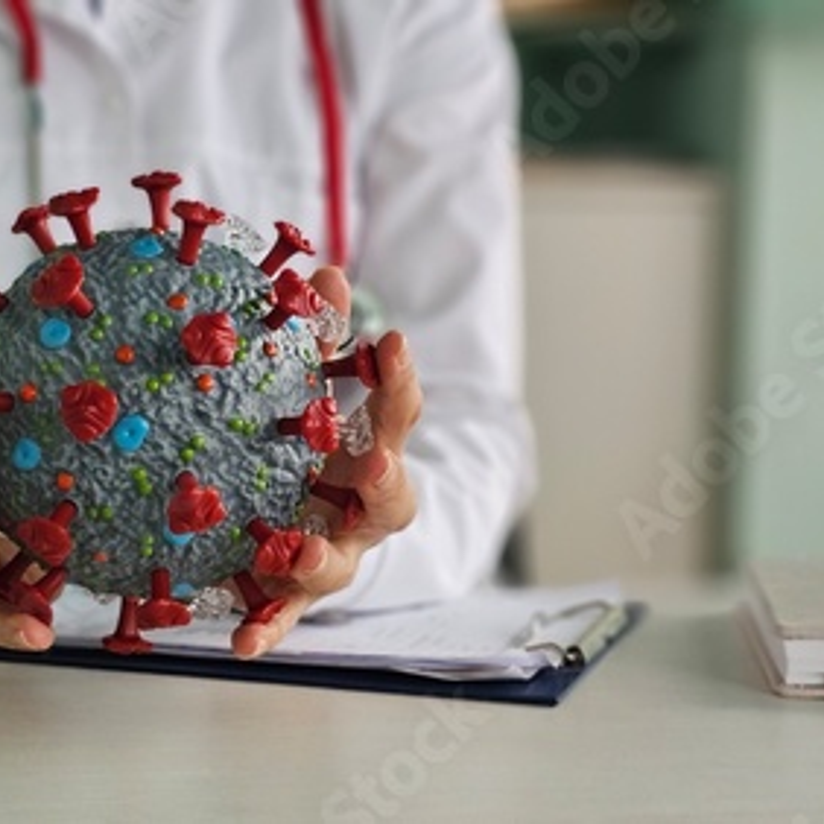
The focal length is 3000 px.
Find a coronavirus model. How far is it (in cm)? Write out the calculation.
Pixel: (147, 413)
Opposite edges: (147, 647), (153, 173)
Apparent size = sqrt((153 - 147)^2 + (647 - 173)^2) = 474 px
Physical size: about 15.6 cm
Distance = focal length * physical size / apparent size = 3000 * 15.6 / 474 = 98.7 cm
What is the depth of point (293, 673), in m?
1.11
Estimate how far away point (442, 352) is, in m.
1.48
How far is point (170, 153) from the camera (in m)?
1.53
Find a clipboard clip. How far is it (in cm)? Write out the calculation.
Pixel: (574, 632)
Opposite edges: (518, 644), (626, 620)
Apparent size = sqrt((626 - 518)^2 + (644 - 620)^2) = 111 px
Physical size: about 4.4 cm
Distance = focal length * physical size / apparent size = 3000 * 4.4 / 111 = 118.9 cm
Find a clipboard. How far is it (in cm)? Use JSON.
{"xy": [279, 673], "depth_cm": 110.7}
